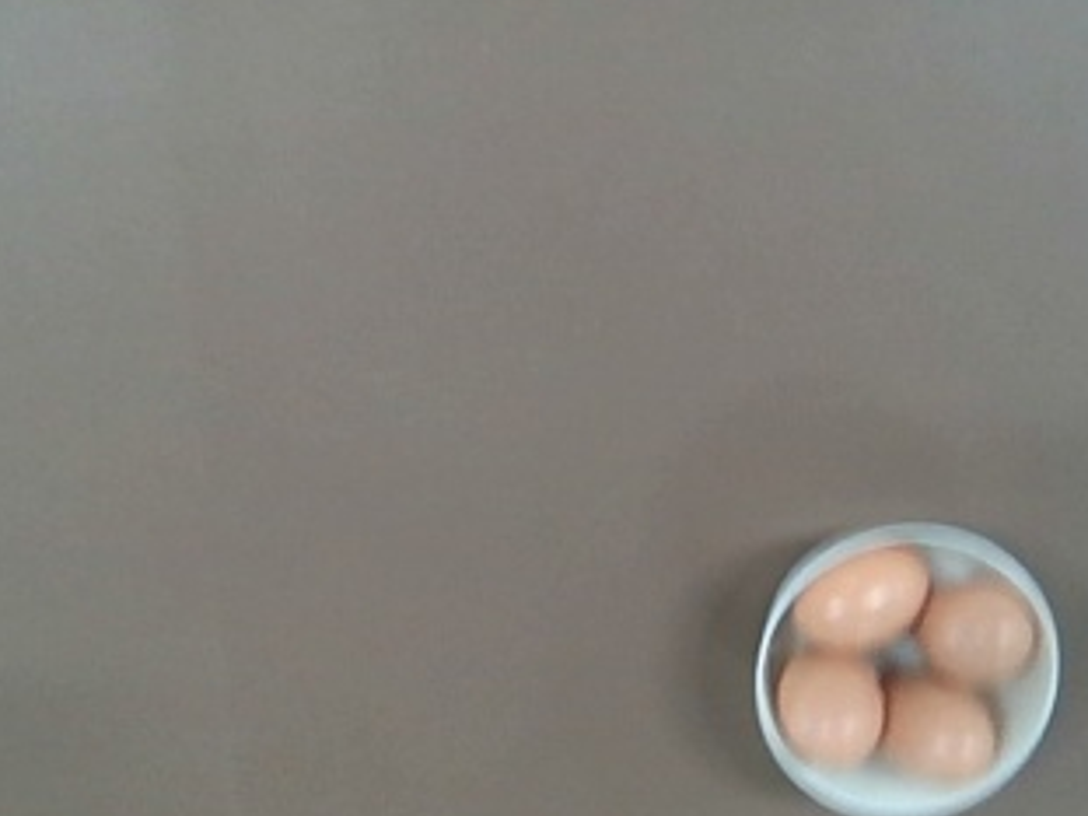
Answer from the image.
How long is the brown egg at column 858, row 607 physically? The estimated length of the brown egg at column 858, row 607 is 56 mm.
Please work out how wide the brown egg at column 858, row 607 is. The brown egg at column 858, row 607 has a width of 36 mm.
Along the viewing direction, how far away is the brown egg at column 858, row 607? The brown egg at column 858, row 607 has a depth from the camera of 528 mm.
